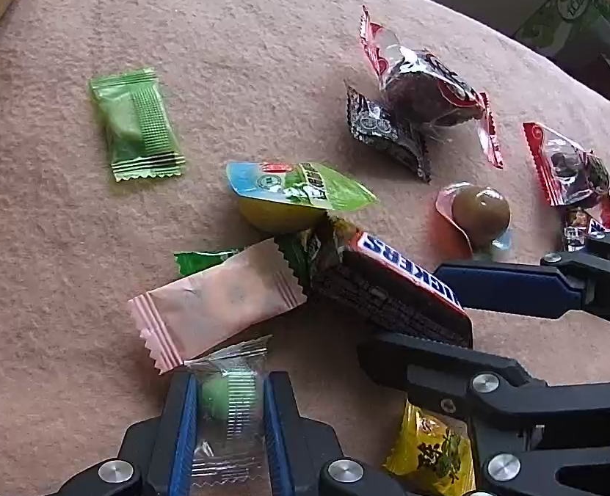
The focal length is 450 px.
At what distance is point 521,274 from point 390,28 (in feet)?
0.524

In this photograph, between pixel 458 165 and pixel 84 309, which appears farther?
pixel 458 165

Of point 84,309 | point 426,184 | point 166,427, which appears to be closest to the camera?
point 166,427

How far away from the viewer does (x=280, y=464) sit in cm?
8.0

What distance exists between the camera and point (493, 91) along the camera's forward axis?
0.255m

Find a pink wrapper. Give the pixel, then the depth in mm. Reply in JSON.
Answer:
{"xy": [221, 300], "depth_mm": 123}

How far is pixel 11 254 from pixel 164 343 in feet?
0.171

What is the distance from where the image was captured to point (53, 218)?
119 millimetres

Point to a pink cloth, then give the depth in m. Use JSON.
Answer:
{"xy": [5, 258], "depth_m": 0.108}

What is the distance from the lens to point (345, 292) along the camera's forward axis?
135 mm

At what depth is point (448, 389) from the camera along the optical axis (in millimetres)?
117

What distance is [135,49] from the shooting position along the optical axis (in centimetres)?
15.3

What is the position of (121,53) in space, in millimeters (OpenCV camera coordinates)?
(-67, -76, 150)

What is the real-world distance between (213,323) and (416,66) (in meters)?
0.133

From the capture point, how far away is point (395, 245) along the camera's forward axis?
0.171m

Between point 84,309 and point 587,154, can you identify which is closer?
point 84,309

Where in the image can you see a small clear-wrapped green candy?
[228, 397]

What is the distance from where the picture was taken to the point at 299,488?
72mm

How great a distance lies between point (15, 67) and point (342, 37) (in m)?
0.150

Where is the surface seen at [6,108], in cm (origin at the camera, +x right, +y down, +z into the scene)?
(-9.8, -4.9, 12.2)
